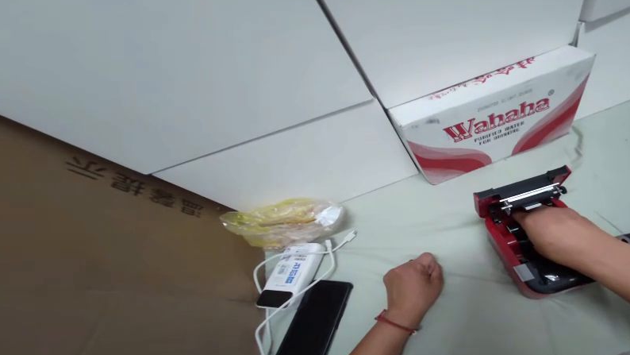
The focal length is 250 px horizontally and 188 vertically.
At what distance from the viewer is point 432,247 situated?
0.385 metres

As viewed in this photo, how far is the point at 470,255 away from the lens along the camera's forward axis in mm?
333

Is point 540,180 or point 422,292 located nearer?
point 540,180

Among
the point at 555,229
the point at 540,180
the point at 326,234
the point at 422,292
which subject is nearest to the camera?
the point at 555,229

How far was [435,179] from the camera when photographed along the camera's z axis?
0.475m

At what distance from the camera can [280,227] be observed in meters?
0.487

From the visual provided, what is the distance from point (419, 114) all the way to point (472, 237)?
27.3cm

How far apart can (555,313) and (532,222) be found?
18.9 centimetres

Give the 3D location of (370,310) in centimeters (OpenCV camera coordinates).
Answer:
(6.8, 27.9, 38.1)

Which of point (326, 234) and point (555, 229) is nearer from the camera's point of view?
point (555, 229)

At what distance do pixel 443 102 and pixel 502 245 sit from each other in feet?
0.961

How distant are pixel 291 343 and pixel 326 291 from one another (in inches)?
5.10

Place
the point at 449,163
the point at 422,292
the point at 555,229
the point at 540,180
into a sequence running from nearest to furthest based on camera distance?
the point at 555,229 → the point at 540,180 → the point at 422,292 → the point at 449,163

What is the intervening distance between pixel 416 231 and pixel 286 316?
0.283 meters

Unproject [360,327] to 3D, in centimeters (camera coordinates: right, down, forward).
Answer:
(5.2, 31.2, 37.7)

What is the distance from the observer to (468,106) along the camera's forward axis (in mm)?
353

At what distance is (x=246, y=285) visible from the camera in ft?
1.672

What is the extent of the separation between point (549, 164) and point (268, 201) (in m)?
0.550

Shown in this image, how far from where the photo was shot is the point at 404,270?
32.4 cm

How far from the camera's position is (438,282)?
311 millimetres

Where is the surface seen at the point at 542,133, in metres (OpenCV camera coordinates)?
(0.402, -0.132, 0.381)

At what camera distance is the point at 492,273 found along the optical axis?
0.959 ft

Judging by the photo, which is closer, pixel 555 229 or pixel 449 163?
pixel 555 229
